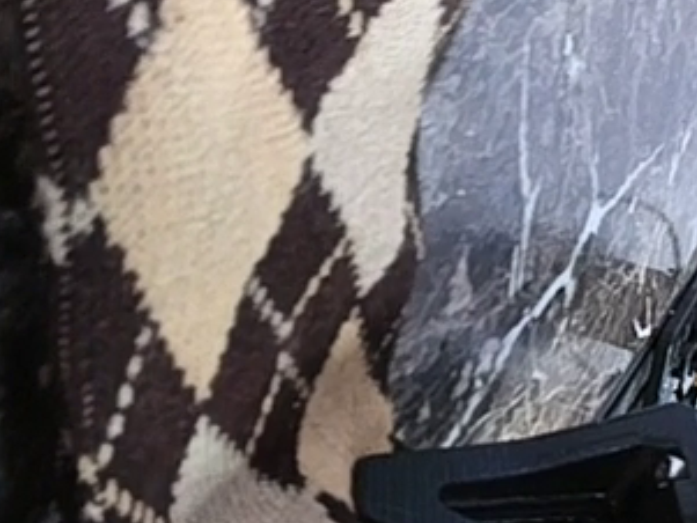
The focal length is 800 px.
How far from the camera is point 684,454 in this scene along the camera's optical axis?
0.15 m

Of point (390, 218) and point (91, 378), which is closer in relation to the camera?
point (91, 378)

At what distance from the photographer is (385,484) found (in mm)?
133

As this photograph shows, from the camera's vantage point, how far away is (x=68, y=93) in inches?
2.86

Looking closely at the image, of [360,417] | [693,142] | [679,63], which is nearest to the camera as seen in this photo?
[360,417]

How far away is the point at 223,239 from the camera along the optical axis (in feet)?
0.31

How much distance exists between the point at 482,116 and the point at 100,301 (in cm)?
11.2

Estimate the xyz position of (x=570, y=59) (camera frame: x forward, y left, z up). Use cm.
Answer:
(21.2, -6.2, 5.7)

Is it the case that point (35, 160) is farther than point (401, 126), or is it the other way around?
point (401, 126)

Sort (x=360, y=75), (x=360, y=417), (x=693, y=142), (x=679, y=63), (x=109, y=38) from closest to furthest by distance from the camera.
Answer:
(x=109, y=38)
(x=360, y=75)
(x=360, y=417)
(x=679, y=63)
(x=693, y=142)

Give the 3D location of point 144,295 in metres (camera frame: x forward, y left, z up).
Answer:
(0.086, 0.022, -0.004)

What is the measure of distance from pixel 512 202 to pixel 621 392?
23.9 cm

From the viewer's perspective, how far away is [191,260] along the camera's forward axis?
0.09 m

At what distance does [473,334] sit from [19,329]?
133mm

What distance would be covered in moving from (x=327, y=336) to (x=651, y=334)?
14.16 inches

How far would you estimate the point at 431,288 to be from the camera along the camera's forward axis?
0.17 metres

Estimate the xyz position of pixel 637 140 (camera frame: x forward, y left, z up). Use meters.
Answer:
(0.297, -0.113, 0.049)

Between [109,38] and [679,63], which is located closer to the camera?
[109,38]

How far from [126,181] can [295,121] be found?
1.10 inches

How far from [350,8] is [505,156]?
0.09 metres

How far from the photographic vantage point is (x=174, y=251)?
0.09m

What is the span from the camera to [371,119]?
115mm

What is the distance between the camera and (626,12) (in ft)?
0.82
